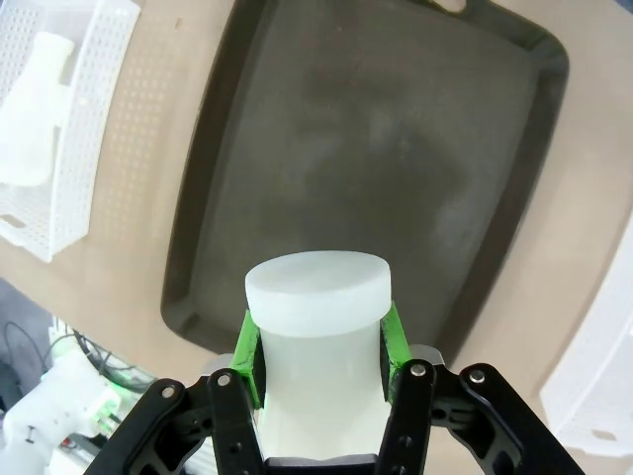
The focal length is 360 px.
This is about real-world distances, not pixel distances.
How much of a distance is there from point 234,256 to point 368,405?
9.32 inches

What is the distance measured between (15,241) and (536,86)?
0.550 metres

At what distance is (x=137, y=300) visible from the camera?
14.93 inches

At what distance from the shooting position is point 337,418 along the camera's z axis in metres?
0.133

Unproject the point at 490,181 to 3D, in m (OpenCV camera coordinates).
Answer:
(0.149, -0.057, 0.284)

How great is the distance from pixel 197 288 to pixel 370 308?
0.270 m

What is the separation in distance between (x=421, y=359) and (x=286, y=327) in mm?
48

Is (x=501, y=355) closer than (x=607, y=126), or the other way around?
(x=607, y=126)

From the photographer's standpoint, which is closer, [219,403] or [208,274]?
[219,403]

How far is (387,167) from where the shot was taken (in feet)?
0.971

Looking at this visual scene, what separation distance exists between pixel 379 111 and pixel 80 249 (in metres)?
0.374

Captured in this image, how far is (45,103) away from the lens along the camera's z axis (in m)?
0.289

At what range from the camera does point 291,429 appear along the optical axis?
0.134 m

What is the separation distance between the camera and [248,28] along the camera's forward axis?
0.879 ft

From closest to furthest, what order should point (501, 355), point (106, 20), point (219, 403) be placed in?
point (219, 403), point (106, 20), point (501, 355)

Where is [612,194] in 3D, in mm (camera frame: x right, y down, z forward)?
(290, -51, 265)

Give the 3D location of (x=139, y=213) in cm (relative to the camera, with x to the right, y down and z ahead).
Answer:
(-18.8, -3.5, 34.7)

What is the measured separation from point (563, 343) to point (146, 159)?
479 mm

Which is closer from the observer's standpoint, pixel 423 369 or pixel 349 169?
pixel 423 369

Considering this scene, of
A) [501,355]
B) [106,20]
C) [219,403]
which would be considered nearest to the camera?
[219,403]

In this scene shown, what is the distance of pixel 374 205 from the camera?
307 millimetres

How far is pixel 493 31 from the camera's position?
24.4 cm

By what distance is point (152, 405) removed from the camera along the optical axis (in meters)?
0.098
